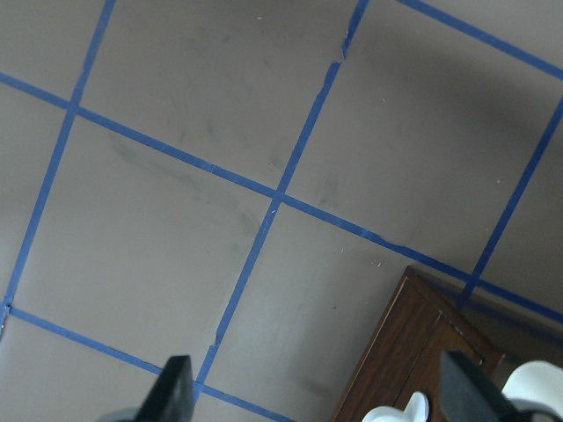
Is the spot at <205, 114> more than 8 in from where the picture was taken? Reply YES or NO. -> YES.
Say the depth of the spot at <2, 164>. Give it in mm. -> From the viewpoint of this photo, the spot at <2, 164> is 443 mm away.
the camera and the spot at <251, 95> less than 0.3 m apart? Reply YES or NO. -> NO.
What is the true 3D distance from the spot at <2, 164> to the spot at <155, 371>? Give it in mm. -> The straight-line distance between the spot at <2, 164> and the spot at <155, 371> is 289 mm.
